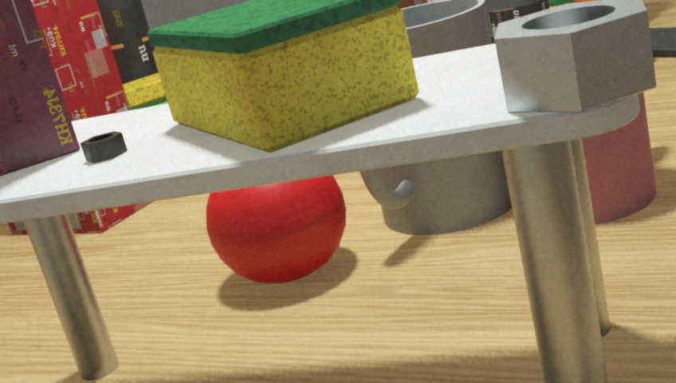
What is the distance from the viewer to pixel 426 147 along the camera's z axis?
0.788 ft

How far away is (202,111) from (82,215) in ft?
1.209

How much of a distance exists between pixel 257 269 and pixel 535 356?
6.14 inches

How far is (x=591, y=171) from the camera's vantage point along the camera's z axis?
43.9cm

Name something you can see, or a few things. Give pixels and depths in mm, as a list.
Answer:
- nut (575, 56): 220 mm

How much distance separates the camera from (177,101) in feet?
1.030

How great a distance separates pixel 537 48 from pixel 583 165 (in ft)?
0.370

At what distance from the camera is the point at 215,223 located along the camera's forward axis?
44.8cm

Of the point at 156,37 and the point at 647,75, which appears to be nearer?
the point at 647,75

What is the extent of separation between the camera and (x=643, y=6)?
0.747 feet

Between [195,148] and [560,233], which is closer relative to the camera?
[560,233]

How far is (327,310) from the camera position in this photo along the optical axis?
1.400 ft

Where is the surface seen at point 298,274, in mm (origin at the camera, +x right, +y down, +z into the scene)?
(-20, 43, 453)

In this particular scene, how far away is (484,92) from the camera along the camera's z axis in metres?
0.266

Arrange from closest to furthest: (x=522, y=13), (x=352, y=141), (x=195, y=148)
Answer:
(x=352, y=141) < (x=195, y=148) < (x=522, y=13)

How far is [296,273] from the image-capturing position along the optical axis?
0.451 m

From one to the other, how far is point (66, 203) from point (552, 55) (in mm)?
152

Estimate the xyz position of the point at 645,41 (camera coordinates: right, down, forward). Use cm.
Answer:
(7.8, -3.8, 22.5)
